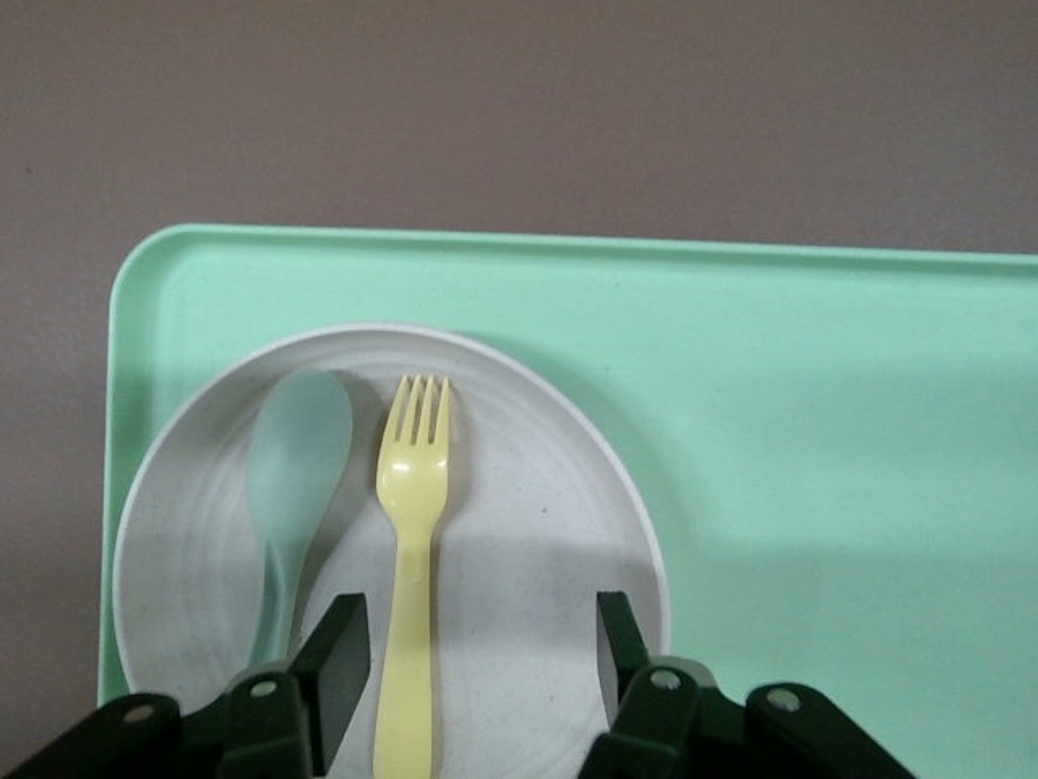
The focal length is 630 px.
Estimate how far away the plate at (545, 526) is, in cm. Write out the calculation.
Real size ≈ 18.9 cm
Edges: (117, 544), (659, 556)
Apparent size = √((659 − 117)² + (556 − 544)²) = 542 px
Distance from the camera = focal length × real size / apparent size = 630 × 18.9 / 542 = 22.0 cm
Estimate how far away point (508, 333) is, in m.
0.233
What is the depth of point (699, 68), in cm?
22.5
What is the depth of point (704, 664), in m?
0.227
